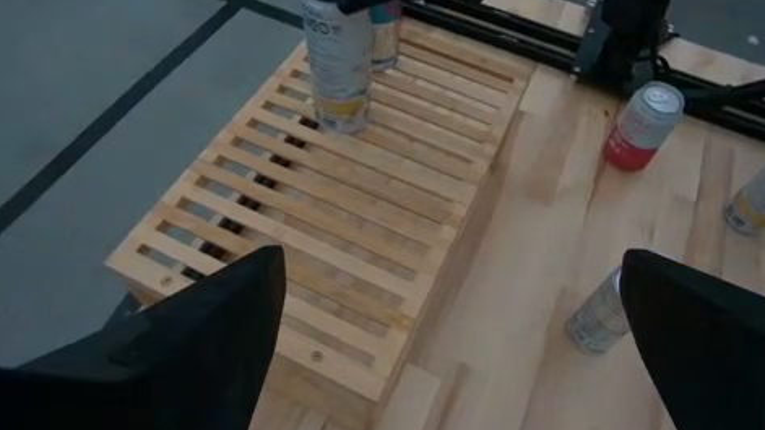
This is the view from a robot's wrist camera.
Distance from the fingertips to the Spindrift can seen at [337, 30]: 36.5 cm.
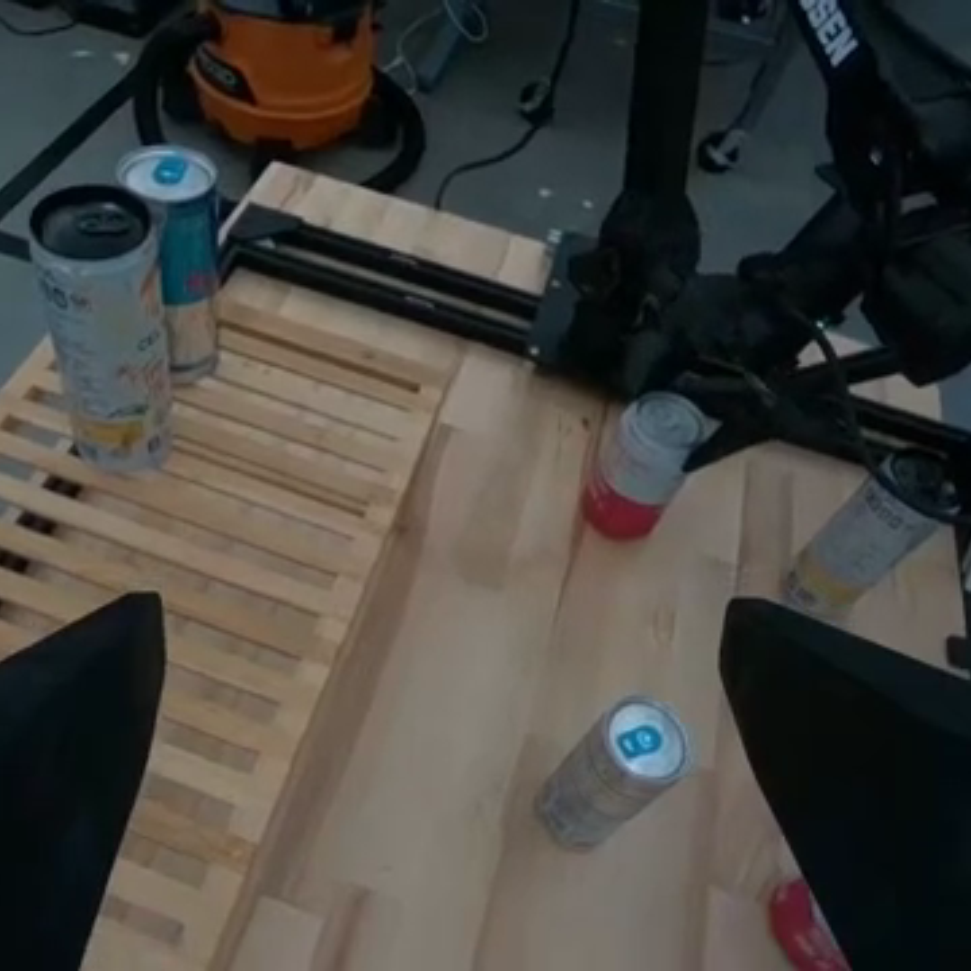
Distance from the fingertips to the Spindrift can seen at [165, 173]: 42.4 cm.
